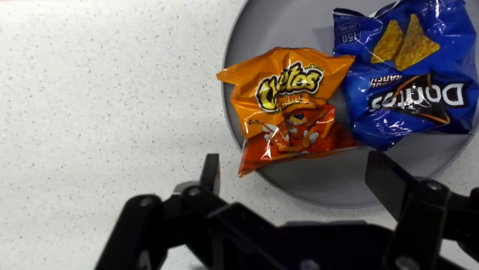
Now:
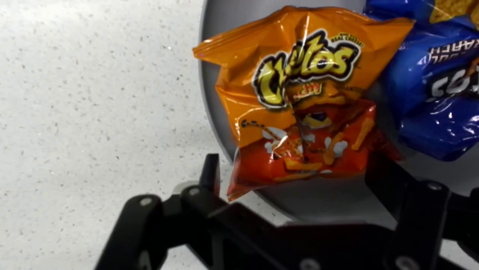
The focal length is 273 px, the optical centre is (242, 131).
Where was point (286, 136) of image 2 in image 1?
[277, 129]
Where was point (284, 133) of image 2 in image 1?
[277, 128]
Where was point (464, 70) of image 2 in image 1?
[392, 93]
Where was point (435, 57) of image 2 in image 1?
[374, 84]
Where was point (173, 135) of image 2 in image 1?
[196, 127]
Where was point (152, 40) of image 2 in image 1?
[187, 58]
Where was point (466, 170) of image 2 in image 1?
[400, 160]
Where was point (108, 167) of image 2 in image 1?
[145, 149]
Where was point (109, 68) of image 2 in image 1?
[153, 76]
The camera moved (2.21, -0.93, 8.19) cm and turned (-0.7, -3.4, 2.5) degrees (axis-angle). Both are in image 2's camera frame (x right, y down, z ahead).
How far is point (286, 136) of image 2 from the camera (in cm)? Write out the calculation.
Same point in image 1: (277, 129)
Lens distortion: small
With the camera's turn undone = (277, 129) rotated by (0.7, 3.4, -2.5) degrees = (293, 124)
Parallax in y = 124 - 136 = -12 px
Pixels from centre = 124 - 131 = -7 px
Depth = (focal length · move down - pixels from centre · move ahead) / parallax = (273 · (-0.93) - (-7) · 8.19) / (-12) = (-253.89 - (-57.33)) / (-12) = -196.56 / (-12) = 16.4 cm
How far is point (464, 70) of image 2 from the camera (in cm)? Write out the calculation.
Same point in image 1: (392, 93)
Lens distortion: small
With the camera's turn undone = (392, 93) rotated by (0.7, 3.4, -2.5) degrees = (412, 81)
Parallax in x = 412 - 464 = -52 px
Pixels from centre = 412 - 242 = 170 px
Depth = (focal length · move right - pixels from centre · move ahead) / parallax = (273 · 2.21 - 170 · 8.19) / (-52) = (603.33 - 1392.3) / (-52) = -788.97 / (-52) = 15.2 cm
